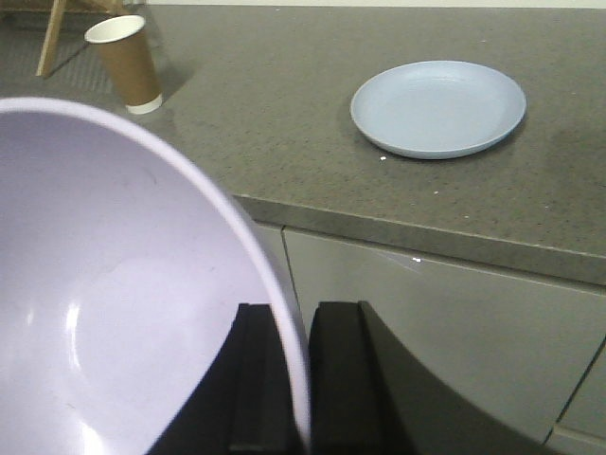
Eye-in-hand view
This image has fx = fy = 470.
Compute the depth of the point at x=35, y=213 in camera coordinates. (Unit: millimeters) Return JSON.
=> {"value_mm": 148}
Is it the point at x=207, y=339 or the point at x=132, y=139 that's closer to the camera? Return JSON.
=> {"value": "point at x=132, y=139"}
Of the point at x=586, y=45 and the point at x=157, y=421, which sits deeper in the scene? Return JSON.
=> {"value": "point at x=586, y=45"}
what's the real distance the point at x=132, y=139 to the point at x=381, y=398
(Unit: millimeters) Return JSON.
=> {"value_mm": 85}
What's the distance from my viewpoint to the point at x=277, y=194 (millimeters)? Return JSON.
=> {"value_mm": 586}
